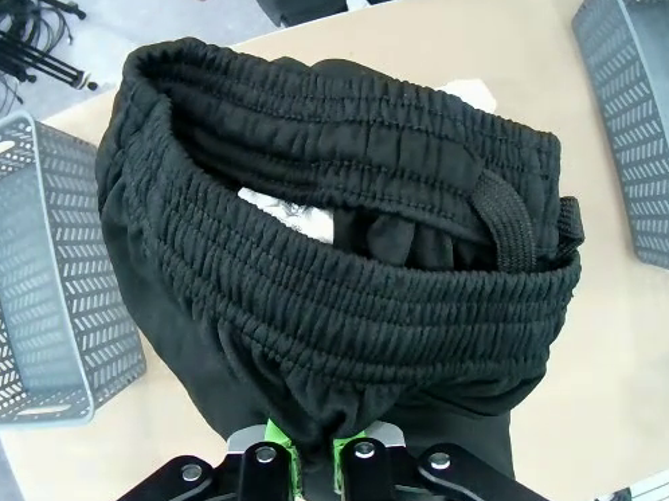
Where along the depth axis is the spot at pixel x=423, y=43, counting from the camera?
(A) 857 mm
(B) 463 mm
B
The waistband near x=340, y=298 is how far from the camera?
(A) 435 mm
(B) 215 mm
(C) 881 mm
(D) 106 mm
D
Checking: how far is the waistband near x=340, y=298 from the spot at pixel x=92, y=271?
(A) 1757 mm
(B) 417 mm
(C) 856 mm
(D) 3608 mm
B
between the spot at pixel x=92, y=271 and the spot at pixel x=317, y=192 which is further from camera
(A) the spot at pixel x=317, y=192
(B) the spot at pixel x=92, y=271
B
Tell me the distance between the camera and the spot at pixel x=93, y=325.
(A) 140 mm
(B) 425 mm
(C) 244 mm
B
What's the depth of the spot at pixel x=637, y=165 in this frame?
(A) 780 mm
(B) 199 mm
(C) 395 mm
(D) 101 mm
C
